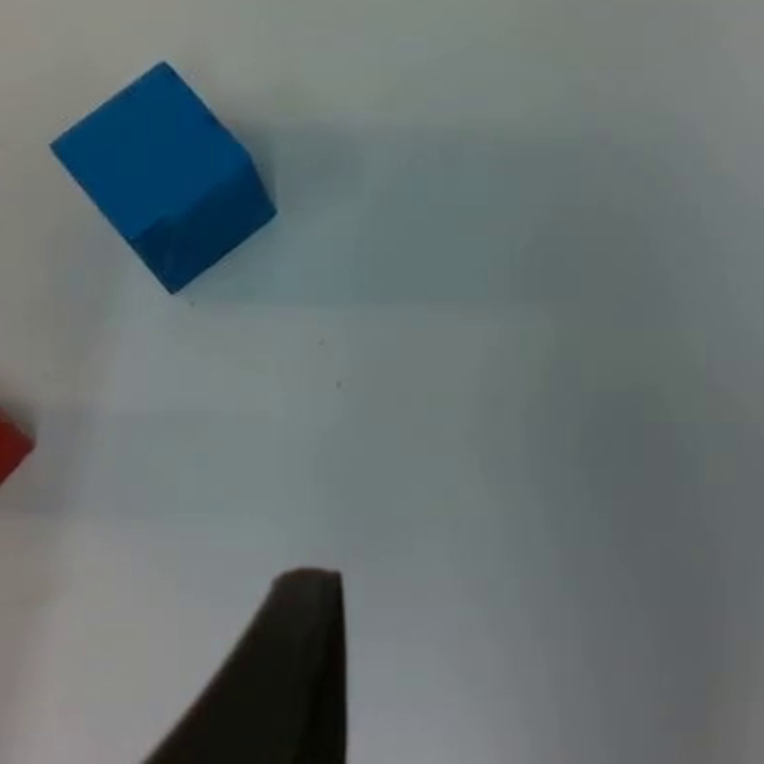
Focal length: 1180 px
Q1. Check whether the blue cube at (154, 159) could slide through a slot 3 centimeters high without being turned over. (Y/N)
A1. N

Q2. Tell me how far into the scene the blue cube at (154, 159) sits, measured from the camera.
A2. about 38.9 centimeters

